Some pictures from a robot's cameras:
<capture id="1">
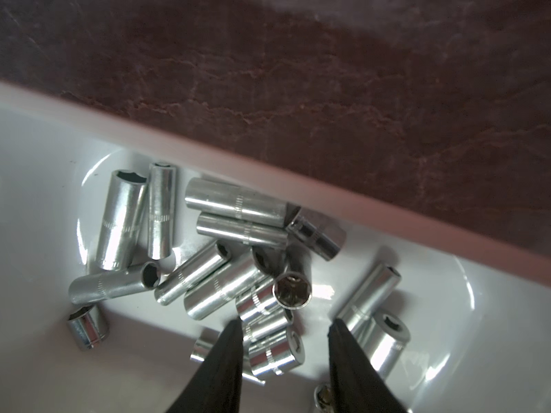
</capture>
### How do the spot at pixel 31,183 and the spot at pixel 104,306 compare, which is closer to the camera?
The spot at pixel 31,183

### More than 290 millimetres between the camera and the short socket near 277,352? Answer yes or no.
No

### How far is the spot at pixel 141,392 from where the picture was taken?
144 millimetres

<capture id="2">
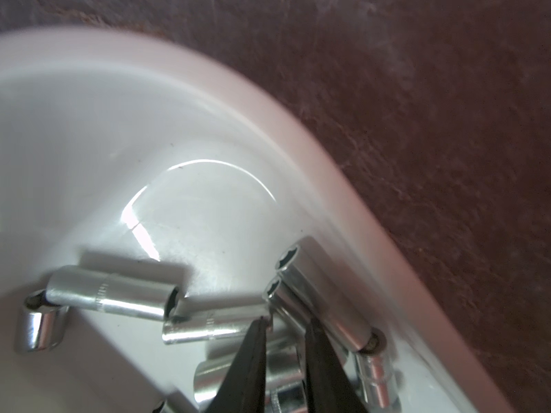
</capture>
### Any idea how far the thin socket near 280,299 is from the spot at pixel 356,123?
78 millimetres

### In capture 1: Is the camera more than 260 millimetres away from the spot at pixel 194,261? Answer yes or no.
No

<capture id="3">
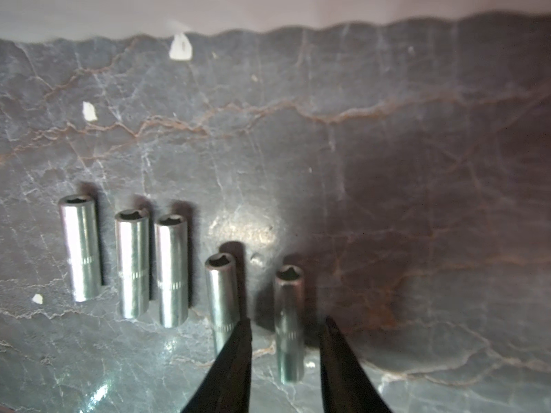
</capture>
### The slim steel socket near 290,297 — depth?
86 millimetres

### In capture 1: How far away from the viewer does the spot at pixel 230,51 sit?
109 millimetres

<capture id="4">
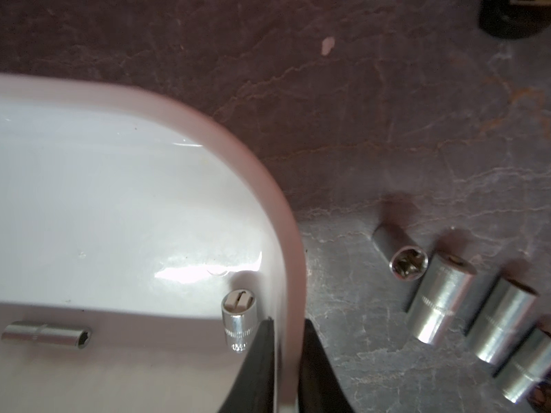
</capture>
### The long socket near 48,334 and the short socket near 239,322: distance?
120 millimetres

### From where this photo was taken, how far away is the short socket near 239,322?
126 millimetres

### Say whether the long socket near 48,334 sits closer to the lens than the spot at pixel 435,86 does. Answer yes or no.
No

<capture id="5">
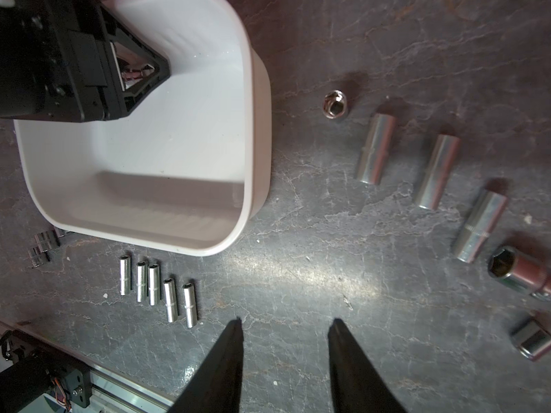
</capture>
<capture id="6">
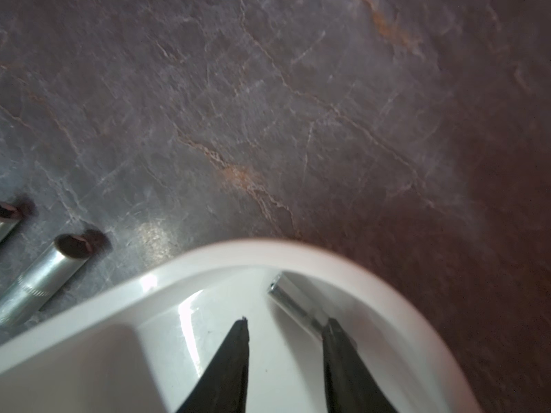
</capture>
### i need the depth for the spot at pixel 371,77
111 millimetres

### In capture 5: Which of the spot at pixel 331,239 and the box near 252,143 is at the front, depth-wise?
The box near 252,143

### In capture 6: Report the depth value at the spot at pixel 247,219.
118 millimetres

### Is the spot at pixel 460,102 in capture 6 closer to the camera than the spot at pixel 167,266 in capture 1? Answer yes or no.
Yes

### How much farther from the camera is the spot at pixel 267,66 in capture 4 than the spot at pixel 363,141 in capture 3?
34 millimetres

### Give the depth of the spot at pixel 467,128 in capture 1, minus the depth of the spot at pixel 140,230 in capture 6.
-20 millimetres

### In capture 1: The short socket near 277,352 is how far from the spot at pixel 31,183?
149 millimetres

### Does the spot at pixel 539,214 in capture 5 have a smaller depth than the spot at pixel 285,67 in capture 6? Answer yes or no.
No

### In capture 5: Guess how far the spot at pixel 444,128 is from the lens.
160 millimetres

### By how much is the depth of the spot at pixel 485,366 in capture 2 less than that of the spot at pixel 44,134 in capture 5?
120 millimetres

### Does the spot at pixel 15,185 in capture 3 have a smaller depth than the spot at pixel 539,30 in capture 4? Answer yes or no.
No

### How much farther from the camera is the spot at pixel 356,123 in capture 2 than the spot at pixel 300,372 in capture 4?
28 millimetres

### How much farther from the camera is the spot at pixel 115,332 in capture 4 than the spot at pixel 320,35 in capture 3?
81 millimetres

